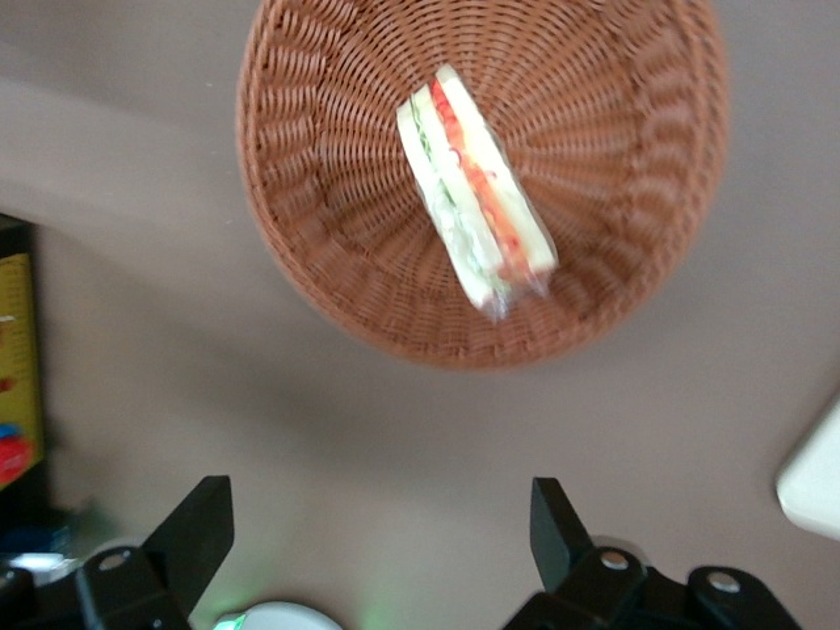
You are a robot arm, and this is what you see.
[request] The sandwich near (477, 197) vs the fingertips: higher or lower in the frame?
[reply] In the frame, the sandwich near (477, 197) appears higher than the fingertips.
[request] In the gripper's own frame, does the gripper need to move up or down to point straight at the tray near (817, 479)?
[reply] Shift down.
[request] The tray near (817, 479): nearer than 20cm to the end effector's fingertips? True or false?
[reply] false
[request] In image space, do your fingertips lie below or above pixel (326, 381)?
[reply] The fingertips appear below pixel (326, 381) in the image.
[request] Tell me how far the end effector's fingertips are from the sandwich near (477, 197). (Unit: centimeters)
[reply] Estimated at 17cm.
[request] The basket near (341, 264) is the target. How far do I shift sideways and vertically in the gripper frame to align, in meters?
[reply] Move 0.05m to the left and 0.06m up.
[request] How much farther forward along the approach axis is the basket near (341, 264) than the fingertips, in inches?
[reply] Looks like 9in.
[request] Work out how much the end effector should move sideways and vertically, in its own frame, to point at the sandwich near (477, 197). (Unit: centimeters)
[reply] You'd move 4cm to the right and 10cm up.
